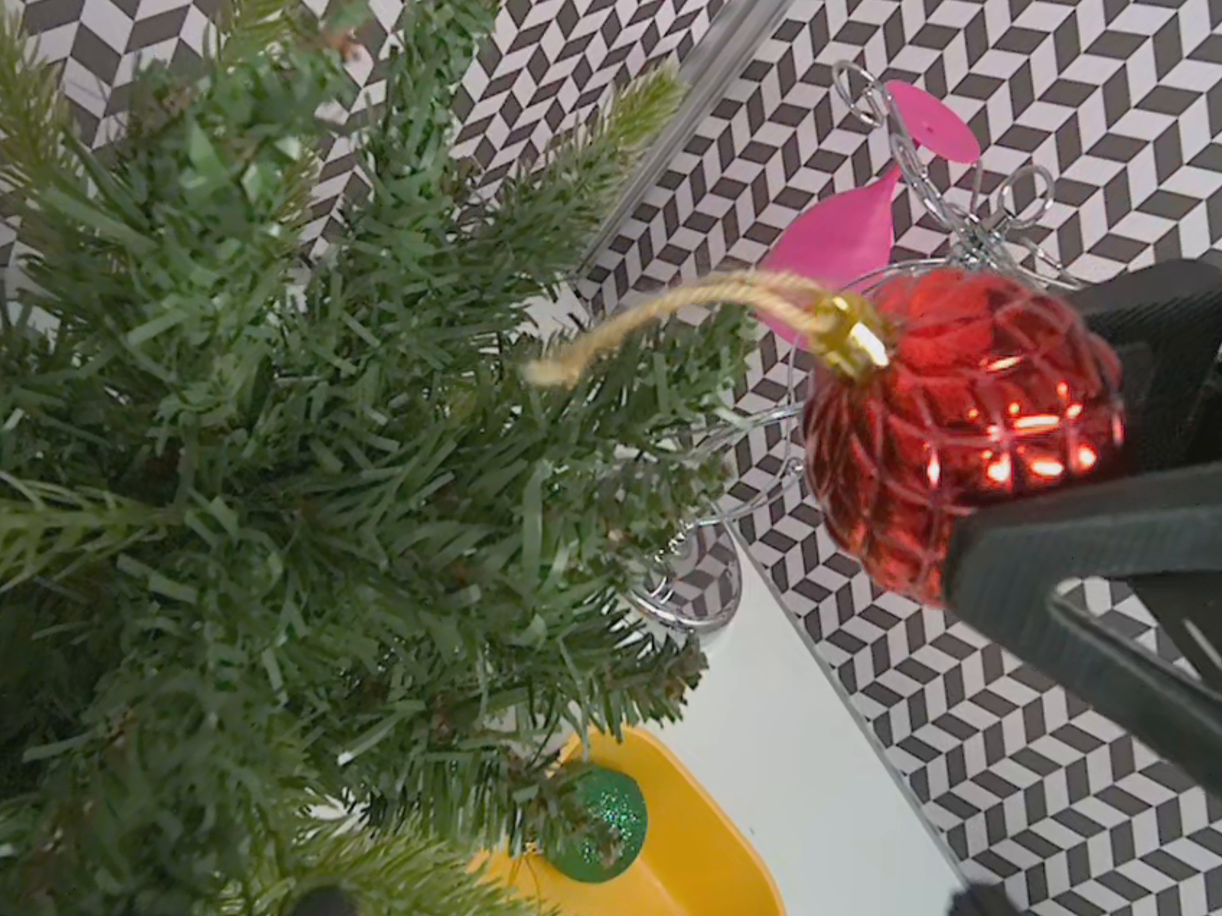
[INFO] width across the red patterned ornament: 5.1 centimetres
